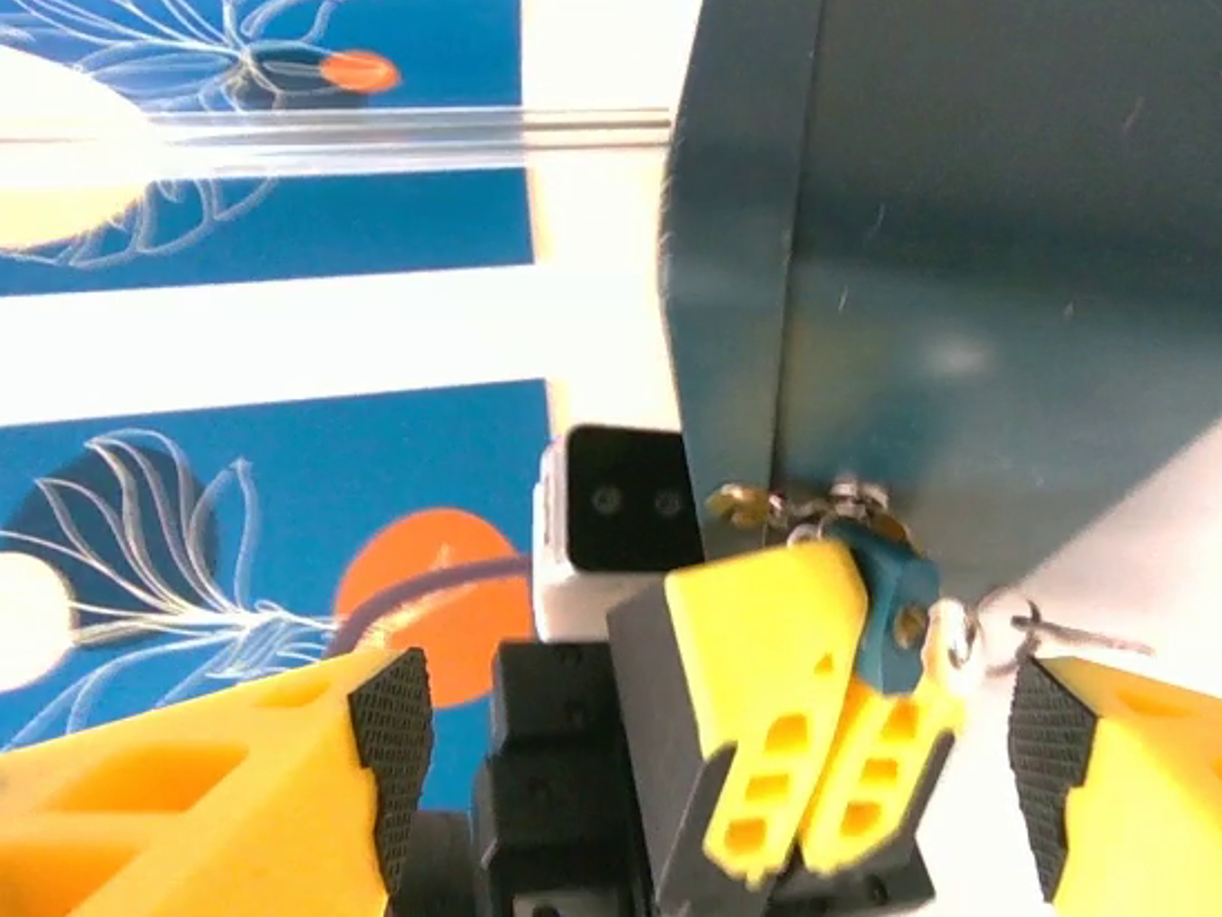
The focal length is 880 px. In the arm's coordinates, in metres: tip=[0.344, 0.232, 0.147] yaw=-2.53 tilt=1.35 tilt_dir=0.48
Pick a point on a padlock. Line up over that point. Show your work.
Padlock: at (902, 590)
Going straight down, the gripper lands: right of the image
Gap right in the image ≈ -0.040 m
Gap up in the image ≈ -0.017 m
Image right, in the arm's axes = (cos(yaw), sin(yaw)) = (cos(-2.53), sin(-2.53)) = (-0.819, -0.574)
Image up, in the arm's axes = (-sin(yaw), cos(yaw)) = (0.574, -0.819)
Move = gap right × image right + gap up × image up = -0.040 × (-0.819, -0.574) + (-0.017) × (0.574, -0.819) = (0.023, 0.037) m
Target = tip + move = (0.344, 0.232) + (0.023, 0.037) = (0.367, 0.269) m
Distance to move = √(0.023² + 0.037²) = 0.044 m
Lined up before moving (within 0.02 m)? 0.044 ≥ 0.02, so no
